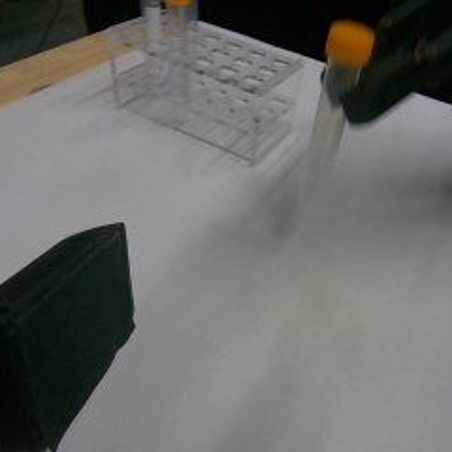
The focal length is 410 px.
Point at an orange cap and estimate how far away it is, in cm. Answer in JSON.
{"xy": [349, 42], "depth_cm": 18.3}
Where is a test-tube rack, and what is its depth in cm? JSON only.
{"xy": [243, 78], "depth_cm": 33.3}
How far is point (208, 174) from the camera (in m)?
0.345
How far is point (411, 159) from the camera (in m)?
0.412
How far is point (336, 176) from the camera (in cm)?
37.2
